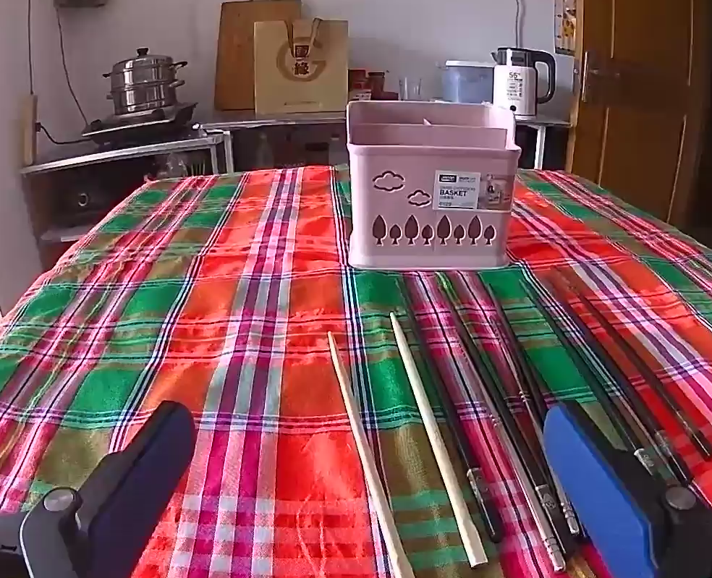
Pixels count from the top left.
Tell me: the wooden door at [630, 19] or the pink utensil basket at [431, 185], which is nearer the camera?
pink utensil basket
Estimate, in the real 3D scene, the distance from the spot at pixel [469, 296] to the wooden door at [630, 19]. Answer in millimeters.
1543
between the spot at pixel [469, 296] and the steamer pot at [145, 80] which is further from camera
steamer pot at [145, 80]
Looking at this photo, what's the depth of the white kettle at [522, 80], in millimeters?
1220
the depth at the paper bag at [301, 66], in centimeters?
131.4
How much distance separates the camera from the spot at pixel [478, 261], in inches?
15.3
